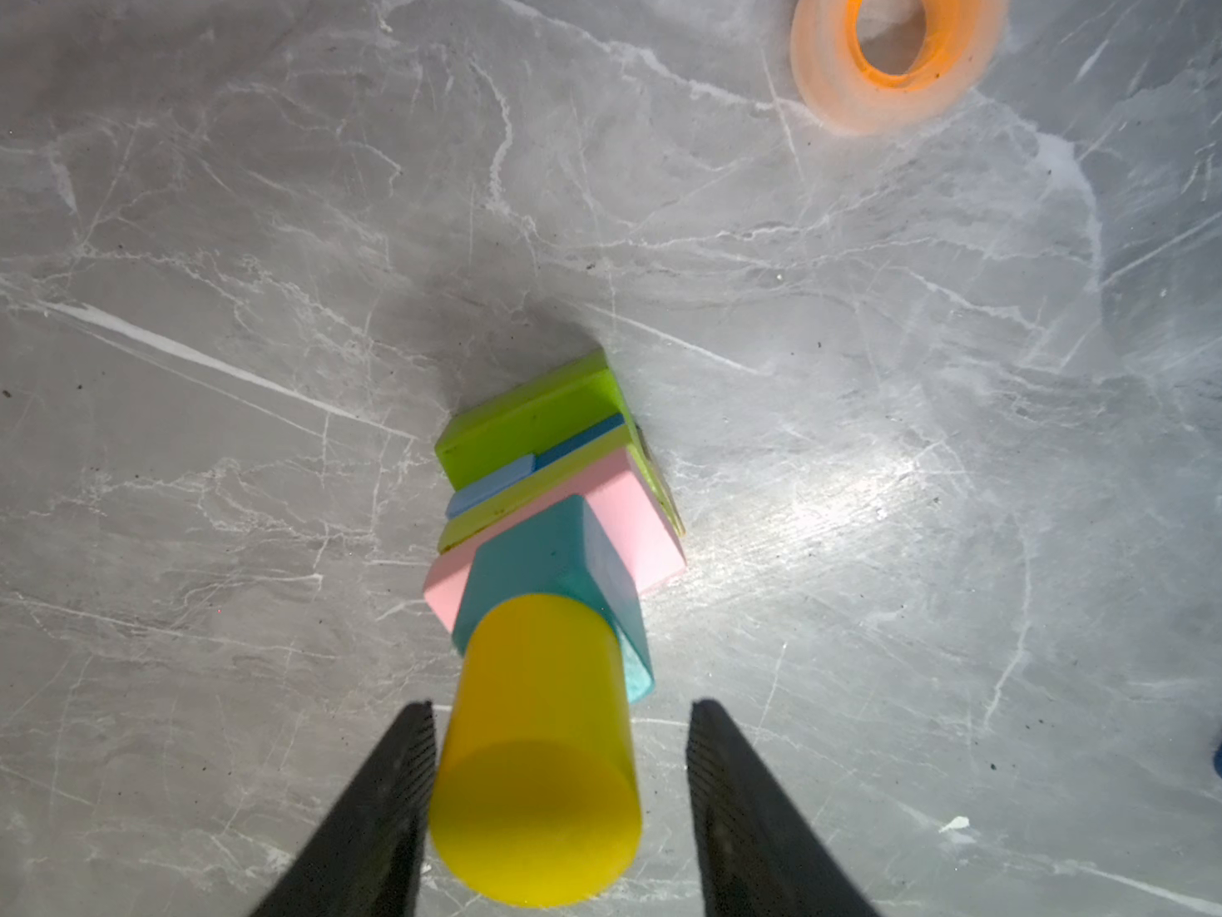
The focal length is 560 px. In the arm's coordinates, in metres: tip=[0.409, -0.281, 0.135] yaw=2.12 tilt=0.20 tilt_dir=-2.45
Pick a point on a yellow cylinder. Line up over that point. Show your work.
Yellow cylinder: pixel (535, 756)
Where the gripper would land: (557, 739)
Offset right in the image ≈ -0.002 m
Offset up in the image ≈ 0.013 m (measured parallel to the ground, though from here the point appears below the landing spot)
Image right, in the arm's axes = (cos(yaw), sin(yaw)) = (cos(2.12), sin(2.12)) = (-0.522, 0.853)
Image up, in the arm's axes = (-sin(yaw), cos(yaw)) = (-0.853, -0.522)
Move = offset right × image right + offset up × image up = -0.002 × (-0.522, 0.853) + 0.013 × (-0.853, -0.522) = (-0.010, -0.008) m
New position = tip + move = (0.409, -0.281) + (-0.010, -0.008) = (0.399, -0.289) m
Length of the move = √((-0.010)² + (-0.008)²) = 0.013 m
Lined up already (within 0.02 m)? 0.013 < 0.02, so yes
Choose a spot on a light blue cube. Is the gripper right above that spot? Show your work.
Light blue cube: pixel (489, 483)
Where the gripper would land: (557, 739)
Offset right in the image ≈ -0.023 m
Offset up in the image ≈ 0.010 m
Image right, in the arm's axes = (cos(yaw), sin(yaw)) = (cos(2.12), sin(2.12)) = (-0.522, 0.853)
Image up, in the arm's axes = (-sin(yaw), cos(yaw)) = (-0.853, -0.522)
Move = offset right × image right + offset up × image up = -0.023 × (-0.522, 0.853) + 0.010 × (-0.853, -0.522) = (0.003, -0.025) m
New position = tip + move = (0.409, -0.281) + (0.003, -0.025) = (0.412, -0.306) m
Length of the move = √(0.003² + (-0.025)²) = 0.025 m
Lined up (within 0.02 m)? 0.025 ≥ 0.02, so no
